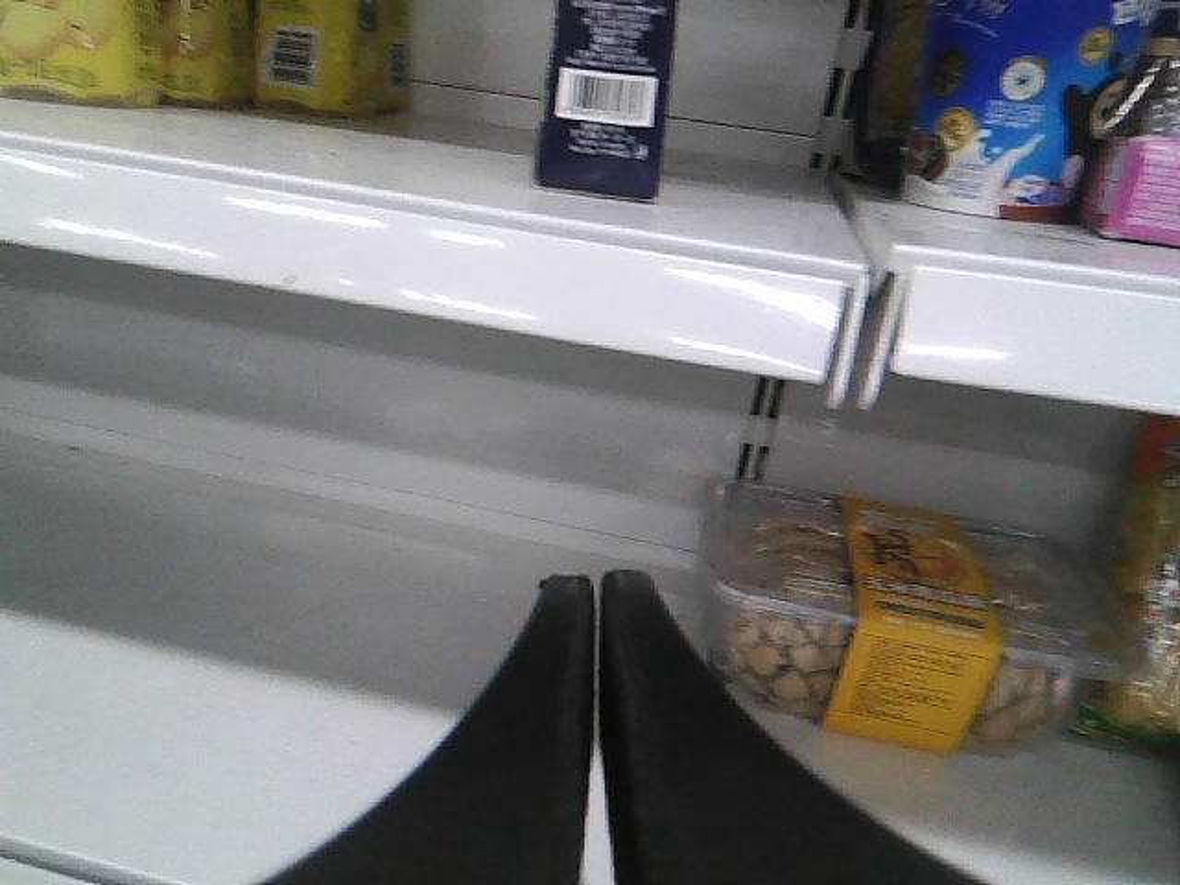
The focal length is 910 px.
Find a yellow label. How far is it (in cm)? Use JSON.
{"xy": [904, 618], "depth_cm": 46.7}
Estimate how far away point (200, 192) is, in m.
0.266
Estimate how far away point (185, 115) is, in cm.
39.1
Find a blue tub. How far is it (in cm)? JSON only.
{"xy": [1005, 102], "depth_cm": 33.7}
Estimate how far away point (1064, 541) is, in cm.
59.6
